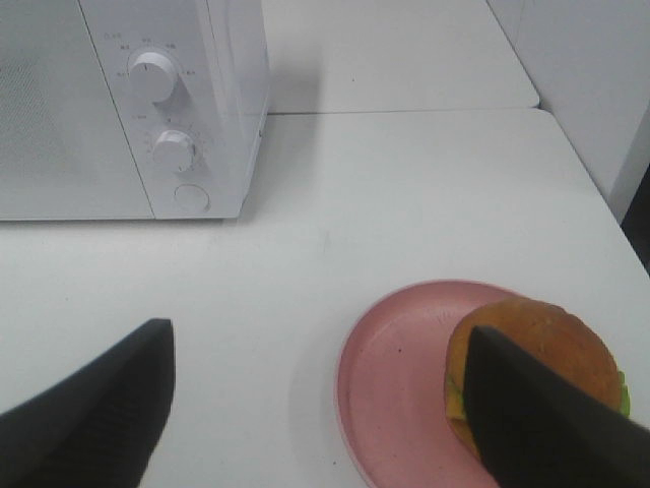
Of the surface at (492,235) and the surface at (463,448), the more remote from the camera is the surface at (492,235).
Along the camera's viewing axis, the surface at (199,390) is 414 millimeters out.
The surface at (149,143) lies at roughly 487 millimeters from the camera.
From the lens, the surface at (169,464) is about 374 millimeters away.
Relative to the camera, the surface at (536,406) sits at a depth of 100 millimeters.
The distance of the surface at (199,390) from the surface at (463,448) is about 208 millimeters.
